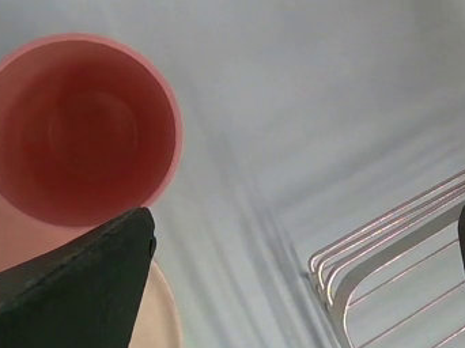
to reach the pink tumbler do the jaws go right? Answer in JSON.
Answer: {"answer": false}
From the tips of the fingers, how far forward along the approach axis is the pink tumbler (inches)? Round it. Answer in JSON.
Answer: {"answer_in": 5}
